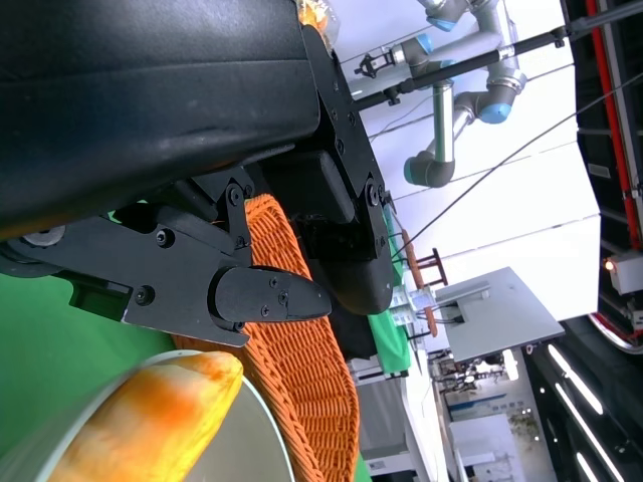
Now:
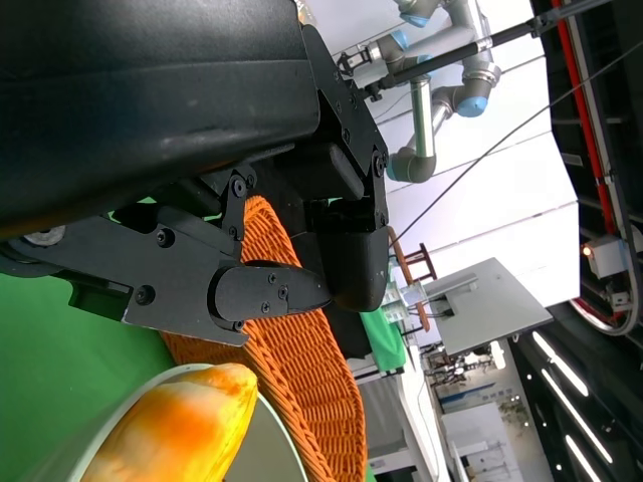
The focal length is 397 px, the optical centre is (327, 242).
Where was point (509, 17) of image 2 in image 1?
[538, 23]
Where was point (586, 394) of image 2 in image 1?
[600, 412]
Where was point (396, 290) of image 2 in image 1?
[405, 294]
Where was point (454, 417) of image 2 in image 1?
[462, 425]
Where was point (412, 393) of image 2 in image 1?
[416, 396]
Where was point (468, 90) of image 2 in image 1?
[492, 97]
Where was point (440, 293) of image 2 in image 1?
[451, 300]
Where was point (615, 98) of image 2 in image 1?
out of view
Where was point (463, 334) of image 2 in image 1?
[472, 342]
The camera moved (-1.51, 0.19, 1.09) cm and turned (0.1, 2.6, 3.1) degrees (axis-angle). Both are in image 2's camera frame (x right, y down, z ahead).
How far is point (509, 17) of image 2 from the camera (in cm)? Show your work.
Same point in image 1: (538, 23)
Lens distortion: small
Without the rotation = (538, 23) rotated by (-0.1, -2.6, -3.1) degrees = (504, 18)
Parallax in x = 504 − 509 = -5 px, too small to triangulate
Depth ≈ 154.5 cm
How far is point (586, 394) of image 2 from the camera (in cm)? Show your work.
Same point in image 1: (600, 412)
Lens distortion: small
Without the rotation = (600, 412) rotated by (-0.1, -2.6, -3.1) degrees = (583, 394)
Parallax in x = 583 − 586 = -3 px, too small to triangulate
Depth ≈ 422.9 cm
